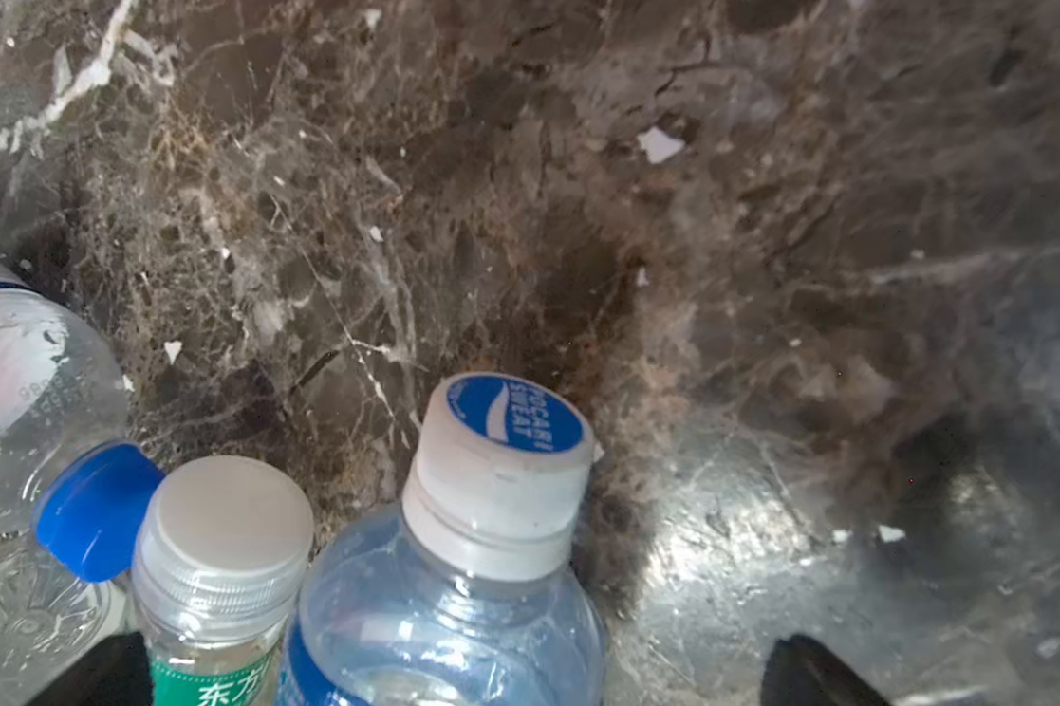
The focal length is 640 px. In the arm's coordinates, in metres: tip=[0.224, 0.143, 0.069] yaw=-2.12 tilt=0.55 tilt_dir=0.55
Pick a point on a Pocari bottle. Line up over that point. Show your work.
Pocari bottle: pixel (444, 646)
Spot straight below the gripper: (484, 612)
Offset right in the image ≈ -0.005 m
Offset up in the image ≈ -0.005 m
Image right, in the arm's axes = (cos(yaw), sin(yaw)) = (cos(-2.12), sin(-2.12)) = (-0.522, -0.853)
Image up, in the arm's axes = (-sin(yaw), cos(yaw)) = (0.853, -0.522)
Move = offset right * image right + offset up * image up = -0.005 * (-0.522, -0.853) + (-0.005) * (0.853, -0.522) = (-0.002, 0.007) m
New position = tip + move = (0.224, 0.143) + (-0.002, 0.007) = (0.222, 0.150) m
Length of the move = sqrt((-0.002)^2 + 0.007^2) = 0.007 m
Lined up before the move (within 0.02 m)? 0.007 < 0.02, so yes
